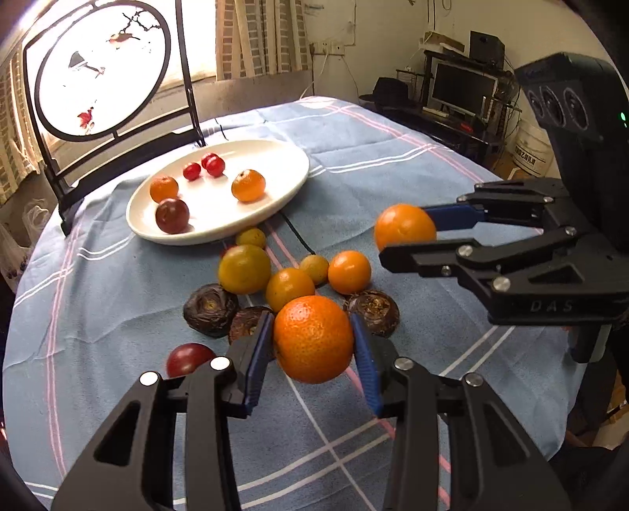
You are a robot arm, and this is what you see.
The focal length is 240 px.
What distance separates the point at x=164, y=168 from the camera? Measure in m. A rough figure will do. It's 0.32 m away.
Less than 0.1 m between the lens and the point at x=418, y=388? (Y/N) Y
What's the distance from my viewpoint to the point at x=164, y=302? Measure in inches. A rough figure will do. About 8 in from the camera.
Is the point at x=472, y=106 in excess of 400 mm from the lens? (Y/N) Y
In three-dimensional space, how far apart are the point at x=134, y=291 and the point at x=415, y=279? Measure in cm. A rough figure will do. Somewhere around 28 cm.
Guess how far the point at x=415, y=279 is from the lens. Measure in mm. Its depth is about 206 mm.
